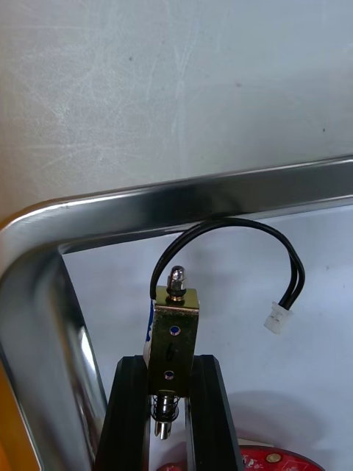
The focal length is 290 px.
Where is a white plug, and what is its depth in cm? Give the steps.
Position in the image: (277, 319)
Edge pixels: (270, 330), (282, 307)
Size in the image = sqrt((282 - 270)^2 + (330 - 307)^2) = 26 px
Actual size ≈ 1.1 cm
Distance = focal length * actual size / size in the image = 290 * 1.1 / 26 = 12.3 cm
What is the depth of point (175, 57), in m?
0.10
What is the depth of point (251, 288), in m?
0.12
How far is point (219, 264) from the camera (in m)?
0.11
